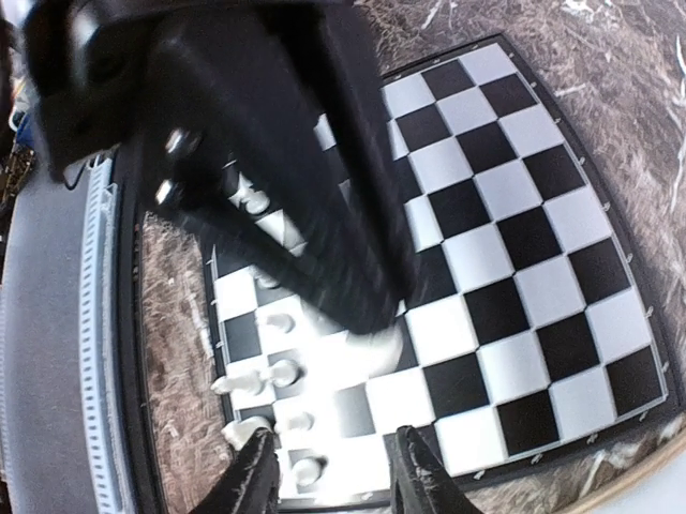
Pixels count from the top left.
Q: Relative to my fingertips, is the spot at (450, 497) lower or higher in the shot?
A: Lower.
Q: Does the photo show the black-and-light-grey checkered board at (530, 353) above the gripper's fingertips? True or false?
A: True.
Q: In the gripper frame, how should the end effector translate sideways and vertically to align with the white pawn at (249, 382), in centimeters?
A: left 5.4, then down 7.8
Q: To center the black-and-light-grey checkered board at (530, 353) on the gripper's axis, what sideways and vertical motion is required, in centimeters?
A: right 10.1, then down 3.0
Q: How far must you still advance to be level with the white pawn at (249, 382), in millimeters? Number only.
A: 101
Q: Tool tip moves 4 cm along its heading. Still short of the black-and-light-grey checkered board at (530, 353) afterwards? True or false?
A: True.
